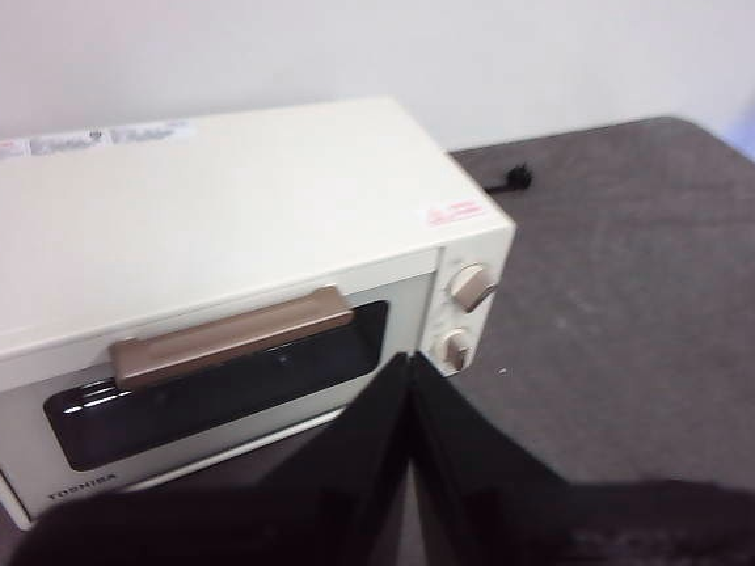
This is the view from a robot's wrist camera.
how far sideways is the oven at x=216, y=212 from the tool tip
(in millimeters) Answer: 129 mm to the left
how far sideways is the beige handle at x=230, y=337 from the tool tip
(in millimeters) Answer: 103 mm to the left
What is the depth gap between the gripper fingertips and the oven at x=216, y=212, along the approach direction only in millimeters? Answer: About 278 mm
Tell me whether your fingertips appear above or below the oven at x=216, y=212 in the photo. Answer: Below
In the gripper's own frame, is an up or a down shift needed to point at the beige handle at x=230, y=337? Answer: Down
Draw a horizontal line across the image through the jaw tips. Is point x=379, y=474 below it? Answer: Yes
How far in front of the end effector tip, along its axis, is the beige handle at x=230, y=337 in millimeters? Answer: About 196 mm
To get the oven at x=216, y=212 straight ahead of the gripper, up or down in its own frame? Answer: Down
